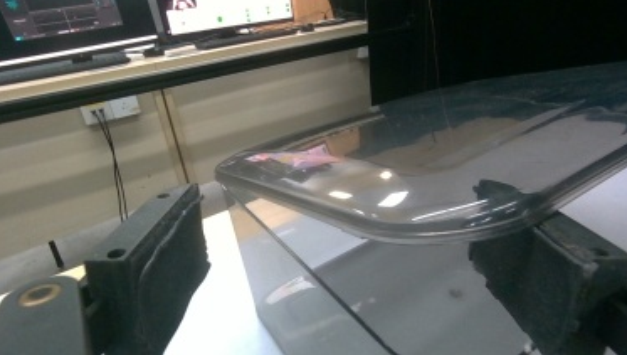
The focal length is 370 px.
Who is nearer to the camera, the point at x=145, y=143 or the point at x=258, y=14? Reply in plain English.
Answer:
For the point at x=145, y=143 versus the point at x=258, y=14, closer to the camera is the point at x=145, y=143.
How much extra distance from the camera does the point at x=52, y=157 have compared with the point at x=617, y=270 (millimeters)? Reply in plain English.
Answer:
From the viewpoint, the point at x=52, y=157 is farther than the point at x=617, y=270 by approximately 1053 millimeters.
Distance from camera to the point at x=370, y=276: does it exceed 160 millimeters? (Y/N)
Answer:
Y
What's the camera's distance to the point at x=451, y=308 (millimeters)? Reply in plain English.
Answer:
In this image, the depth of the point at x=451, y=308 is roughly 226 millimeters.
